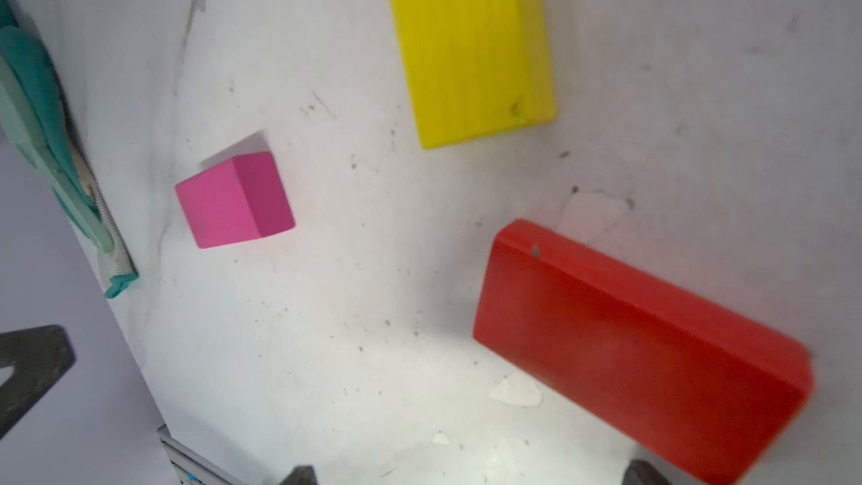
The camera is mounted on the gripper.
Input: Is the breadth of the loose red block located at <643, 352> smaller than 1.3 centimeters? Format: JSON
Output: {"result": false}
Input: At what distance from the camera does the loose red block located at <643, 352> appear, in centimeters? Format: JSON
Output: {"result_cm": 7.5}
